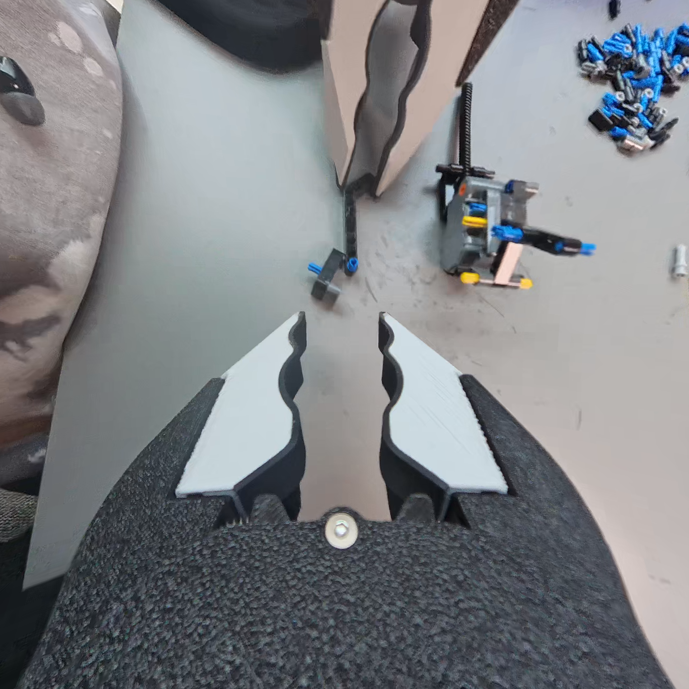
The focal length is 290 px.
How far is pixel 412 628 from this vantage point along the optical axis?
1.62 inches

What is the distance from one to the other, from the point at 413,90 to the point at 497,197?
7.0cm

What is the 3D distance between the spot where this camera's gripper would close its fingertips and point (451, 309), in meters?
0.083

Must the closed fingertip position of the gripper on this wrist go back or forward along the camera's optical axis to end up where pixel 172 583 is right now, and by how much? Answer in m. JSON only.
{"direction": "back", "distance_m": 0.107}

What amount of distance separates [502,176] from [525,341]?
0.120 metres

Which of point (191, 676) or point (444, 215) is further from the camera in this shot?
point (444, 215)

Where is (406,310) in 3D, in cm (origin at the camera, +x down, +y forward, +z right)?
(-2.2, 18.9, 4.1)

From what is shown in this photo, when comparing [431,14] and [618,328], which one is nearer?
[431,14]

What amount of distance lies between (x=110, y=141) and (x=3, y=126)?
0.139 feet

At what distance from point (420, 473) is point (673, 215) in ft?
1.036

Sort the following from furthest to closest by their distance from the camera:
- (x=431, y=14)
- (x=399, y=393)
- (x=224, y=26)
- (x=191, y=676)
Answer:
(x=224, y=26) → (x=431, y=14) → (x=399, y=393) → (x=191, y=676)

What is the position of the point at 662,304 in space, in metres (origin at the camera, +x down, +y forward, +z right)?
(-0.030, 0.217, 0.239)

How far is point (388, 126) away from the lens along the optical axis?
198mm

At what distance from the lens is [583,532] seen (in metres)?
0.055

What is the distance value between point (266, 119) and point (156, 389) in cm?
18.1

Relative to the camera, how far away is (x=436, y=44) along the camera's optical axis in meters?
0.134

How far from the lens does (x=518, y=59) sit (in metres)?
0.218

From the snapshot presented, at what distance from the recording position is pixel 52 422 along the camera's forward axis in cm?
15.4

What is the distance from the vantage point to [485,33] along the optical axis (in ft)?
0.434

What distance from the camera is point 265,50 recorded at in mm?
182

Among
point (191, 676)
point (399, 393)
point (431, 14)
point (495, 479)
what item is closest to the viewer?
point (191, 676)

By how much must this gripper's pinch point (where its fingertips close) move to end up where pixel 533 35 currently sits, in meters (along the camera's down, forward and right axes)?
(-0.222, 0.069, 0.145)

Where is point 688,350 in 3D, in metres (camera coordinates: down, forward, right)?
(0.005, 0.217, 0.257)

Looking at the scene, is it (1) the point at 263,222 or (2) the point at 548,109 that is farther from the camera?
(2) the point at 548,109

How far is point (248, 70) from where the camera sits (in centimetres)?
18.7

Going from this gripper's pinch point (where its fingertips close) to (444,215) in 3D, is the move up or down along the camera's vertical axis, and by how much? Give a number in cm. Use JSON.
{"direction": "up", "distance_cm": 7.2}

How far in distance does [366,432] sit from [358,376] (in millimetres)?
35
